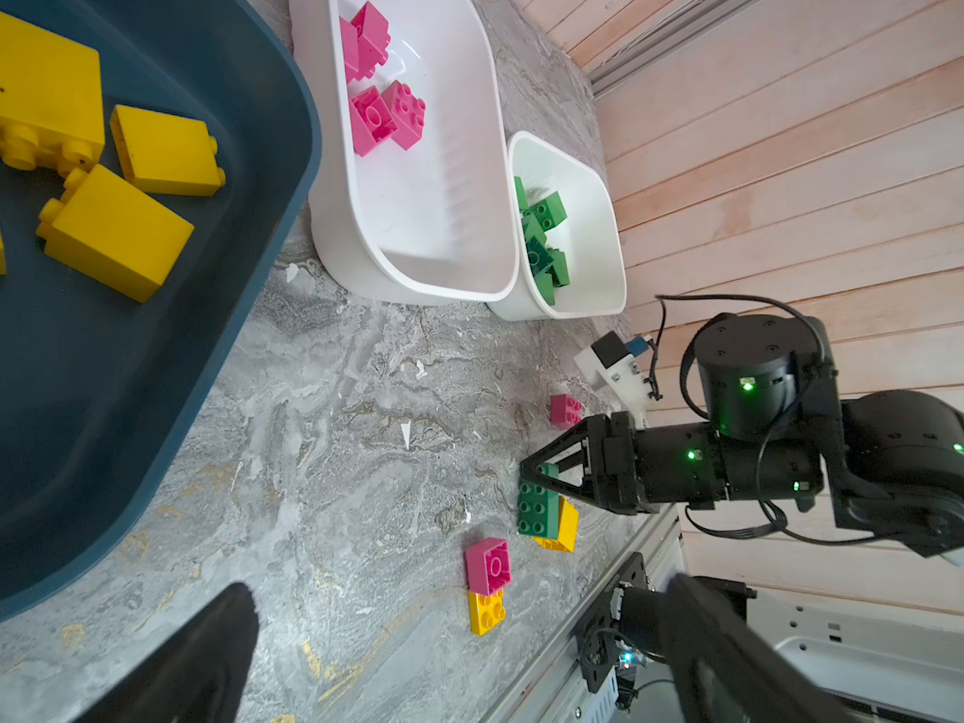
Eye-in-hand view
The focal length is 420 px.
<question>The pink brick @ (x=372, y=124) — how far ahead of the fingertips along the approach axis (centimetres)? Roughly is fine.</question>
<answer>28 cm</answer>
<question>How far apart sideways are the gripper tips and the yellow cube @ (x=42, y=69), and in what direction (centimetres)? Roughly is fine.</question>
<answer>left 16 cm</answer>
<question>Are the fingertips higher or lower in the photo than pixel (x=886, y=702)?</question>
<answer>higher</answer>
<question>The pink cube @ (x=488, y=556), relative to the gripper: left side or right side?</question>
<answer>right</answer>
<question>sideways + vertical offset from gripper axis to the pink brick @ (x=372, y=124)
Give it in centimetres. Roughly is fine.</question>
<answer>left 6 cm, up 10 cm</answer>
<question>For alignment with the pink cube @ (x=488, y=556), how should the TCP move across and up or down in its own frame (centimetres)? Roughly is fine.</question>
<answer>right 3 cm, down 19 cm</answer>
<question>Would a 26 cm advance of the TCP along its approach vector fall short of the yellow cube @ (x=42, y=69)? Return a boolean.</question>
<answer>false</answer>
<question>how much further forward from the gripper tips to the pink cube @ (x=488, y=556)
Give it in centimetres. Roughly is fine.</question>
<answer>17 cm</answer>
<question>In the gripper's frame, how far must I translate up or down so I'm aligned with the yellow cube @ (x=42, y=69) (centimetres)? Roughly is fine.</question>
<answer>up 11 cm</answer>
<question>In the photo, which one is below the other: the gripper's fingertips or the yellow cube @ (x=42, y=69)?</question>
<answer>the gripper's fingertips</answer>
